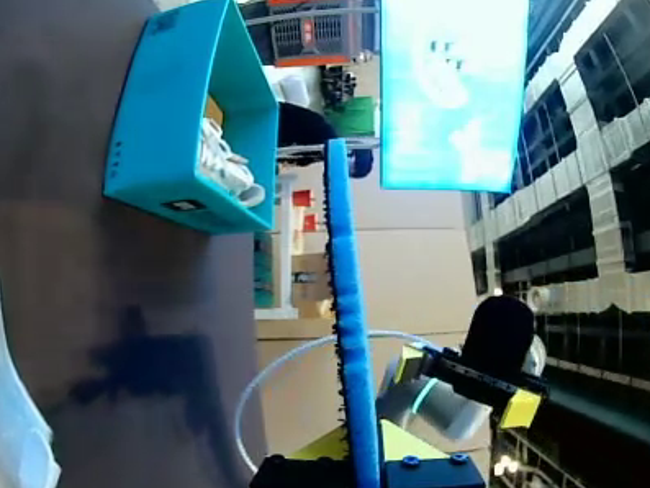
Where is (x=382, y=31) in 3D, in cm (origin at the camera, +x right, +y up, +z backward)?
(19.6, 87.0, -120.5)

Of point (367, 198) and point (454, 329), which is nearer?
point (454, 329)

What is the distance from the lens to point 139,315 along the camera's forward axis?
44.3cm

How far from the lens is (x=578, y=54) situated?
4214 mm

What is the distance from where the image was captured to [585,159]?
14.719 ft

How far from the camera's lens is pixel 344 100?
312.04 inches

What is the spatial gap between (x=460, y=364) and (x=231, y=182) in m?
0.446

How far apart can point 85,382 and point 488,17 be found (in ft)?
5.376

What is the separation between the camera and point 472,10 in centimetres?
109.3

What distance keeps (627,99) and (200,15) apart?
5.789m

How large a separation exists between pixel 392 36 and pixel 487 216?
25.769ft

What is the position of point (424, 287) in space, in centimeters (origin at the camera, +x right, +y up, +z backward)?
(68.7, -29.4, -230.5)

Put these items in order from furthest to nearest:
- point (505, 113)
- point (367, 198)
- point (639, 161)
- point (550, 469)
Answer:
1. point (550, 469)
2. point (639, 161)
3. point (367, 198)
4. point (505, 113)

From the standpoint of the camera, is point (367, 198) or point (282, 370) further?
point (367, 198)

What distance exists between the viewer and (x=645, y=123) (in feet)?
9.889

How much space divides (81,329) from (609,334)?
6.390 meters

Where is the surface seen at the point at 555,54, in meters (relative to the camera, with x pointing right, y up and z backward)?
(4.129, 3.826, -4.787)

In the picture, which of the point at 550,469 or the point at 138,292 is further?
the point at 550,469

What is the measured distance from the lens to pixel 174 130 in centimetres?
36.6

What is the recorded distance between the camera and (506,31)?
1116 mm

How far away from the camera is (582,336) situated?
4875 millimetres

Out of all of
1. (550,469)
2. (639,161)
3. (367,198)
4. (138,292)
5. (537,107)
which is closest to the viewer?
(138,292)

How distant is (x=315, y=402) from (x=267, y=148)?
180.0 cm
